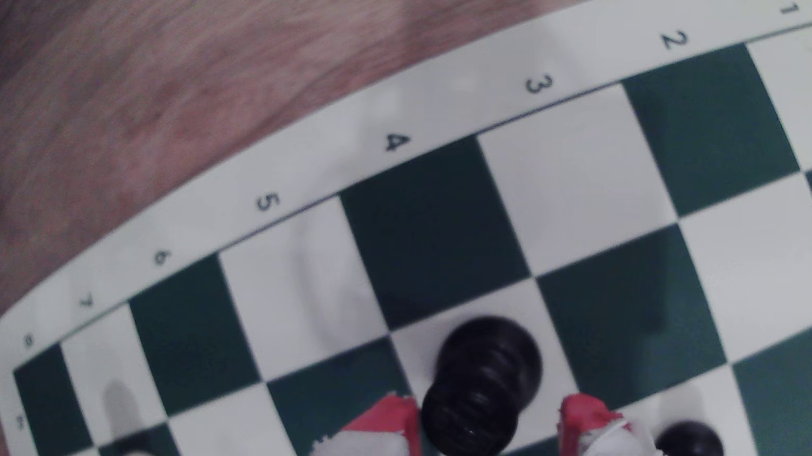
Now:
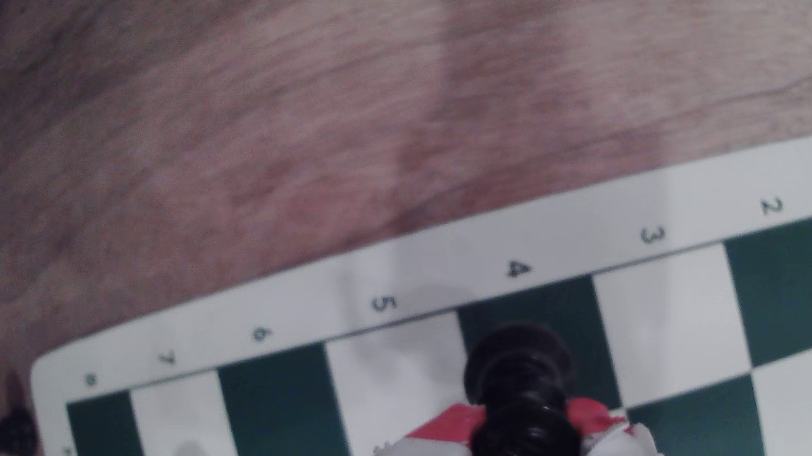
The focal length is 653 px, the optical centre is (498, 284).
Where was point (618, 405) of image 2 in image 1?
[527, 274]
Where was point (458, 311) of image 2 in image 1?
[340, 195]
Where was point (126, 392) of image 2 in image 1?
[57, 346]
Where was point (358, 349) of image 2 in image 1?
[250, 254]
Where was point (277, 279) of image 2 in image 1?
[170, 199]
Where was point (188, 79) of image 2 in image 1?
[86, 35]
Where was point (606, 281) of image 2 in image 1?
[492, 139]
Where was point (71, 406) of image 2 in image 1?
[16, 372]
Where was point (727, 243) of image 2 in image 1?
[627, 83]
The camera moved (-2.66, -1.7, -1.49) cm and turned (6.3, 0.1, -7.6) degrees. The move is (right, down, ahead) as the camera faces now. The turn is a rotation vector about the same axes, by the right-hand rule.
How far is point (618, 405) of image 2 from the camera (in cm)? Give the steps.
In image 1: (527, 274)
Lens distortion: small
With the camera's turn undone = (527, 274) rotated by (-6.3, -0.1, 7.6) degrees = (522, 350)
Shift in x = 522 - 618 = -96 px
Pixels from centre = 522 - 498 = 24 px
Depth = (focal length * move right - pixels from centre * move ahead) / shift = (653 * (-2.66) - 24 * (-1.49)) / (-96) = (-1736.98 - (-35.76)) / (-96) = -1701.22 / (-96) = 17.7 cm
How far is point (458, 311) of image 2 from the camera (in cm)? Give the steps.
In image 1: (340, 195)
Lens distortion: small
With the camera's turn undone = (340, 195) rotated by (-6.3, -0.1, 7.6) degrees = (349, 247)
Shift in x = 349 - 458 = -109 px
Pixels from centre = 349 - 498 = -149 px
Depth = (focal length * move right - pixels from centre * move ahead) / shift = (653 * (-2.66) - (-149) * (-1.49)) / (-109) = (-1736.98 - 222.01) / (-109) = -1958.99 / (-109) = 18.0 cm
